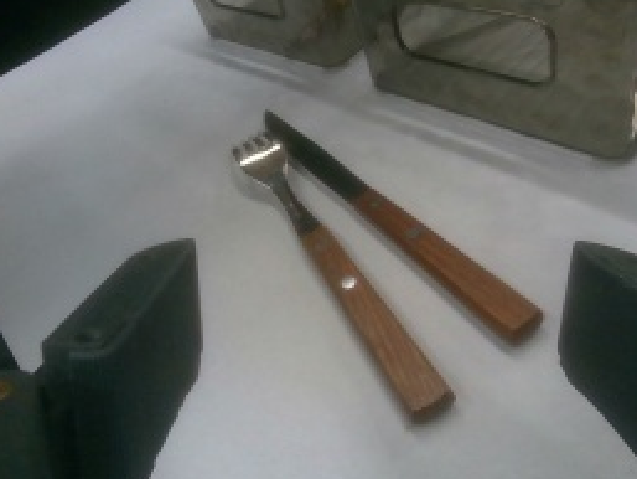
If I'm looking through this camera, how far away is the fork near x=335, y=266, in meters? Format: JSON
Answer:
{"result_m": 0.224}
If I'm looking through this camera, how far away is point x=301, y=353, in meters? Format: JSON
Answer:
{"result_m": 0.211}
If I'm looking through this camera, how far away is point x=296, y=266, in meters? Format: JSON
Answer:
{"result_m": 0.242}
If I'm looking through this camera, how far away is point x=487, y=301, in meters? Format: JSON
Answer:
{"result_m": 0.192}
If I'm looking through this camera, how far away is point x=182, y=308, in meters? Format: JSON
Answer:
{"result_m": 0.088}
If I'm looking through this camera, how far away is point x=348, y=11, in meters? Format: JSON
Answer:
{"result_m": 0.322}
